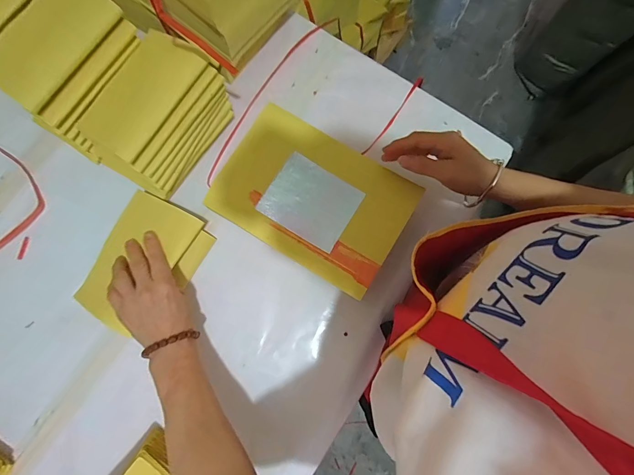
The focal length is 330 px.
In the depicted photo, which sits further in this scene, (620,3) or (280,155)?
(620,3)

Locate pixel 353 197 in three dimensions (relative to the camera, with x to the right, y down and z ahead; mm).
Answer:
(46, -51, 417)

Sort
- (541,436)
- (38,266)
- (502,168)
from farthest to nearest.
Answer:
(38,266) > (502,168) > (541,436)

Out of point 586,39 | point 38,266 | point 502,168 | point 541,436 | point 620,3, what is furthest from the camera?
point 586,39

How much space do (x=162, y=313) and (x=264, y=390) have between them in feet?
0.550

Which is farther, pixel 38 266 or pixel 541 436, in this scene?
pixel 38 266

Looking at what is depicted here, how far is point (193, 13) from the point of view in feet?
1.371

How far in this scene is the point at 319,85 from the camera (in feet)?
1.735

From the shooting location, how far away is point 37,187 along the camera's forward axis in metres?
0.487

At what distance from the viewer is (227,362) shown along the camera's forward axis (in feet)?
1.465

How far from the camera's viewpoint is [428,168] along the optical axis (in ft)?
1.206

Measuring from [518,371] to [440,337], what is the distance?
47 mm

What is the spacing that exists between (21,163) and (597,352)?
684 mm

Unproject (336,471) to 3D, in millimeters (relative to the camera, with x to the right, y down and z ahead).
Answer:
(74, 873, 1242)

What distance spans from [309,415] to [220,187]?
309 millimetres

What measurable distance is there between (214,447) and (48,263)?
37.4cm

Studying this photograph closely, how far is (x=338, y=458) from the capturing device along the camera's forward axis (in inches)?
49.49

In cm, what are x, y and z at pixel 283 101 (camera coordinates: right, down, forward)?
(-5.4, -21.9, 53.5)

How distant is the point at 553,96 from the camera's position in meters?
1.522

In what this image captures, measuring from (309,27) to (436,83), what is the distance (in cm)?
120.2

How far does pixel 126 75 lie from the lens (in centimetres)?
43.2

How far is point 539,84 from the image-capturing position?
1545 mm

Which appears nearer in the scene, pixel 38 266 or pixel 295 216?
pixel 295 216
